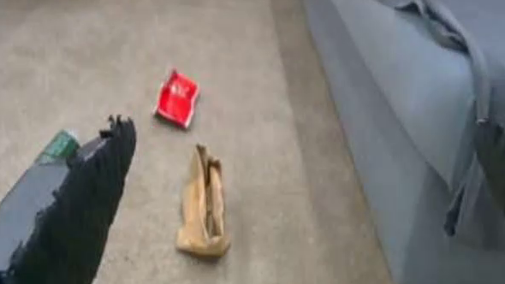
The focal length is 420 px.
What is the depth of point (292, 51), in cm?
133.5
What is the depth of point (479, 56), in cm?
47.2
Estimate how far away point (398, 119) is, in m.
0.633
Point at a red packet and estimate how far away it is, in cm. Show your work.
Location: (180, 91)
Edges: (159, 89), (194, 105)
Size in the image = √((194 - 159)² + (105 - 89)²) = 38 px
Real size ≈ 8.6 cm
Distance from the camera = focal length × real size / size in the image = 420 × 8.6 / 38 = 95.1 cm
